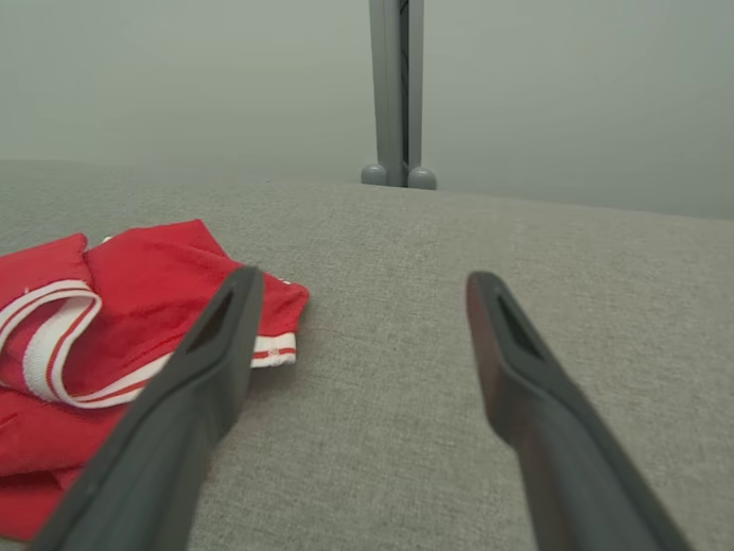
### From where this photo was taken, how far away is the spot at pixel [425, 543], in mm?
204 millimeters

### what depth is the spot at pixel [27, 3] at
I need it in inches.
29.4 inches

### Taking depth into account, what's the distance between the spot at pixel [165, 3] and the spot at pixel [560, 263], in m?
0.637 meters

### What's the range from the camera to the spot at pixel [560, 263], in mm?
342 millimeters

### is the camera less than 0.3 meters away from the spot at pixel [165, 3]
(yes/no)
no

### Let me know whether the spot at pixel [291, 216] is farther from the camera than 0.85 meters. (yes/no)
no

